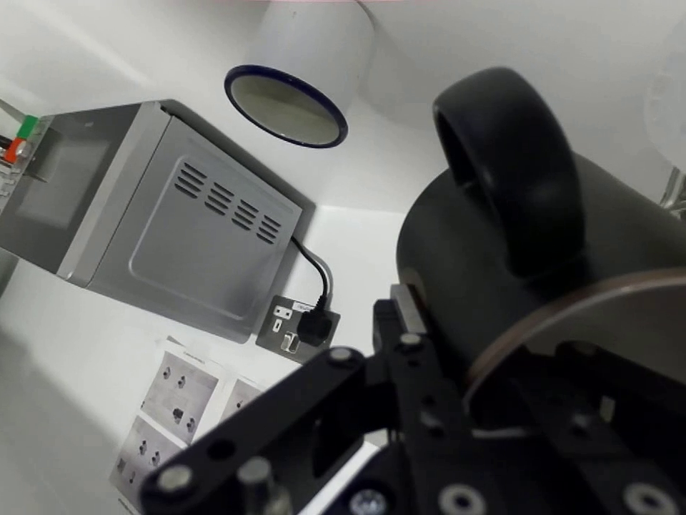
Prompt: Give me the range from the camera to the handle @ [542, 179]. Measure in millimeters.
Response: 117 millimeters

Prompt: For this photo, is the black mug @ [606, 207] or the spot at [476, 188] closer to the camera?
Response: The black mug @ [606, 207]

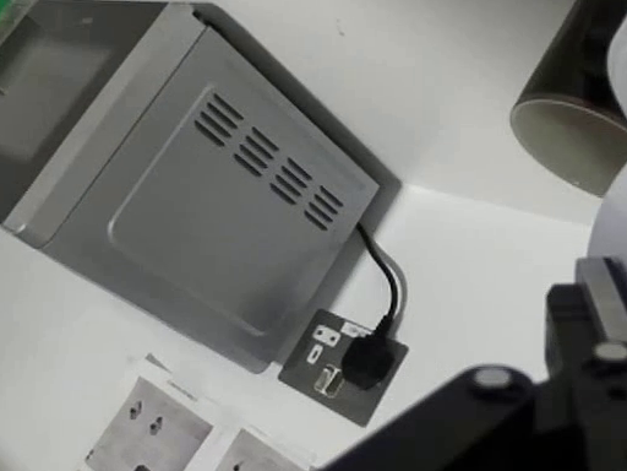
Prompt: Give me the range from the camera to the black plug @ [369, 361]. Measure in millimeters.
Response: 771 millimeters

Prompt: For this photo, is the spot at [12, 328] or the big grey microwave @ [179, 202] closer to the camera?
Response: The big grey microwave @ [179, 202]

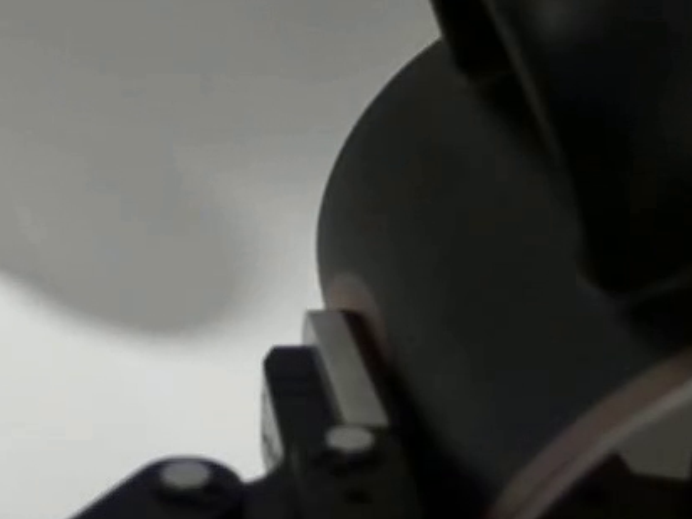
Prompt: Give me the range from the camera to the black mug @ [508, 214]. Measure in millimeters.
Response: 140 millimeters

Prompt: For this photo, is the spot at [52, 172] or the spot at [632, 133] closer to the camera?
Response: The spot at [632, 133]

